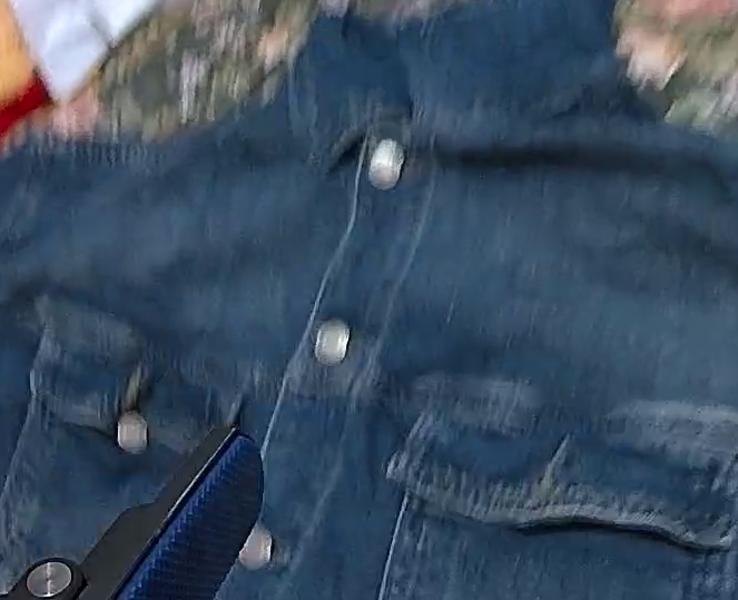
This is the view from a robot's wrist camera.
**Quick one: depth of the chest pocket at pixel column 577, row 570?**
21.6 centimetres

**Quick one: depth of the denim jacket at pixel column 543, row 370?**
26.8 centimetres

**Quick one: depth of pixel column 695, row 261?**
25.7 centimetres

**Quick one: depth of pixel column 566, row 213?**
29.2 centimetres

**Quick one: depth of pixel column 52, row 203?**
39.8 centimetres

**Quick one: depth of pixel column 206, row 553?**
10.4 centimetres

